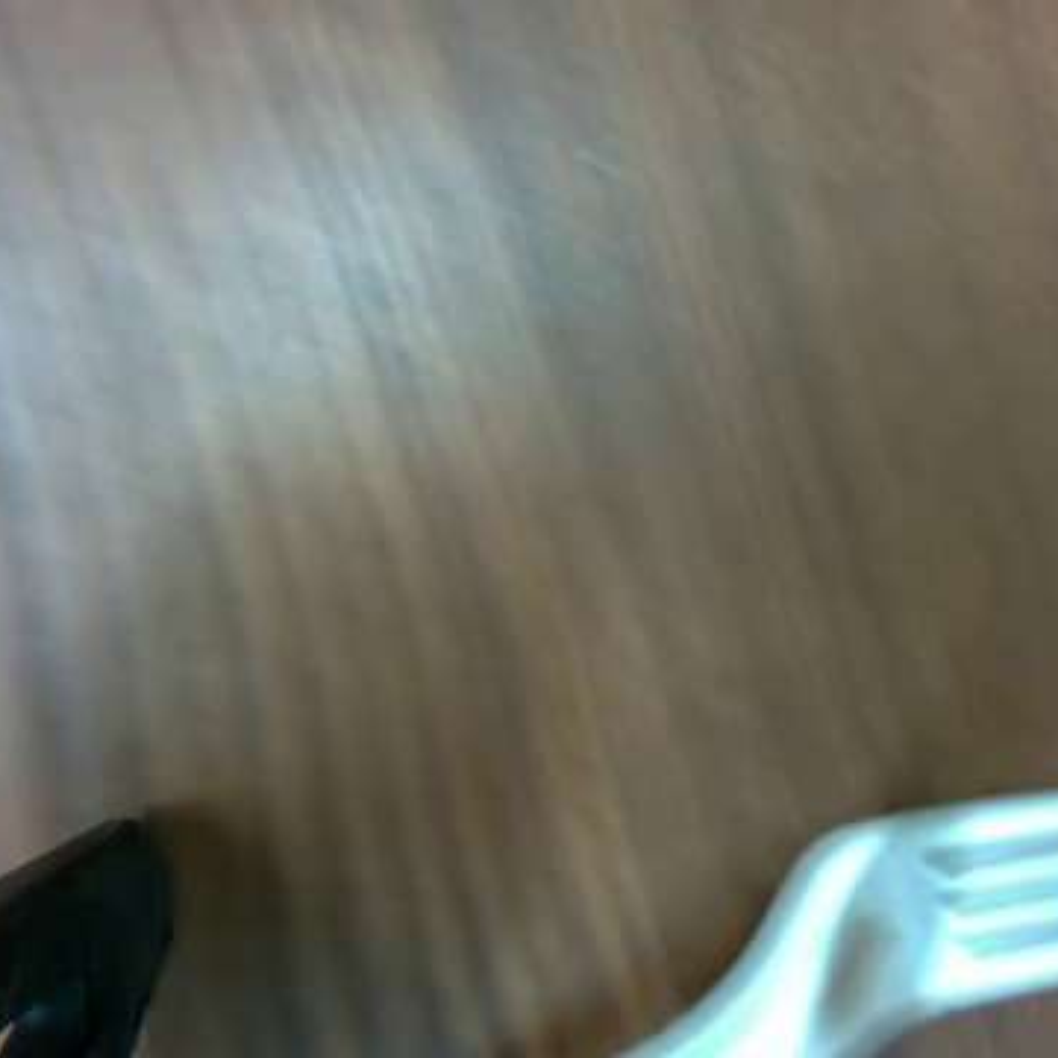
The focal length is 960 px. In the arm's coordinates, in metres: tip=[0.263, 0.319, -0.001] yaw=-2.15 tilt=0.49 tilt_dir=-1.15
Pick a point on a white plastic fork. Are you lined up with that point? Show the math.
White plastic fork: at (909, 936)
Going straight down, the gripper lands at: (573, 813)
Error right in the picture ≈ 0.042 m
Error up in the picture ≈ -0.017 m
Picture right, in the arm's axes = (cos(yaw), sin(yaw)) = (cos(-2.15), sin(-2.15)) = (-0.547, -0.837)
Picture up, in the arm's axes = (-sin(yaw), cos(yaw)) = (0.837, -0.547)
Move = error right × picture right + error up × picture up = 0.042 × (-0.547, -0.837) + (-0.017) × (0.837, -0.547) = (-0.037, -0.026) m
Target = tip + move = (0.263, 0.319) + (-0.037, -0.026) = (0.226, 0.293) m
Length of the move = √((-0.037)² + (-0.026)²) = 0.045 m
Lined up (within 0.02 m)? 0.045 ≥ 0.02, so no
